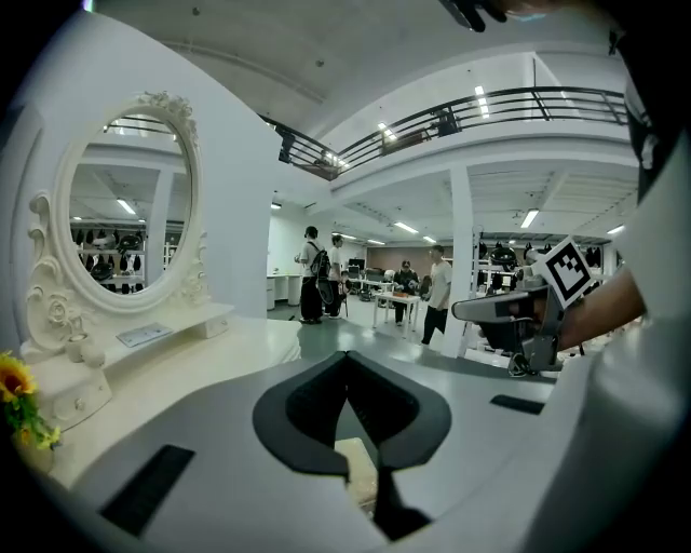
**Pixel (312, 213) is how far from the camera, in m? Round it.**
3.68 m

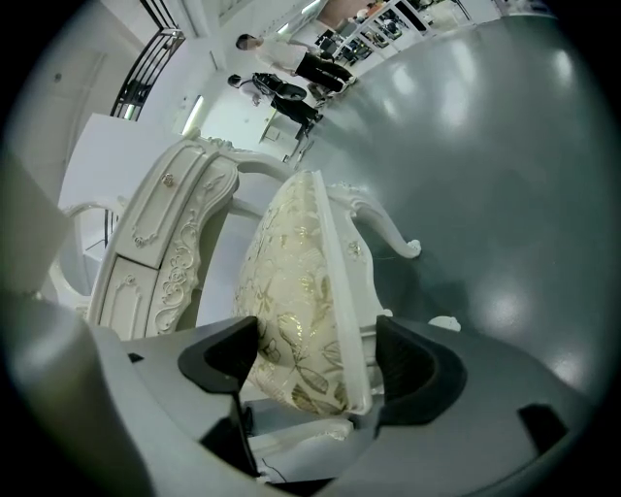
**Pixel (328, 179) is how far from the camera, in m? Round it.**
1.02 m

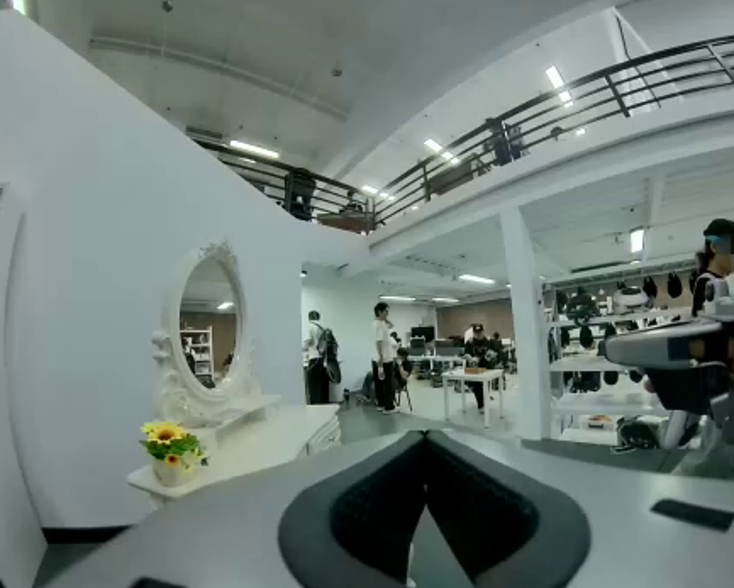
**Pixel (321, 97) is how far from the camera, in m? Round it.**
4.29 m

